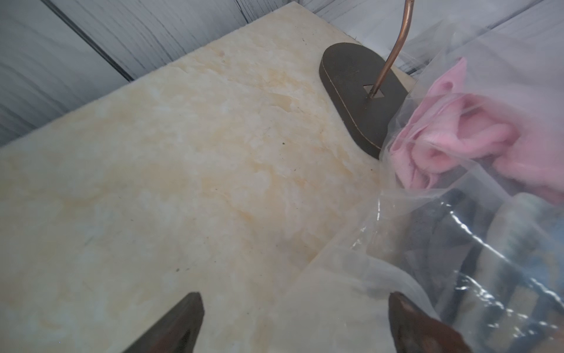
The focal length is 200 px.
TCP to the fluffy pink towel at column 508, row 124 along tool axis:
11 centimetres
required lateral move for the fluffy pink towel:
right
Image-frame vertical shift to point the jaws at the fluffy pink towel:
up
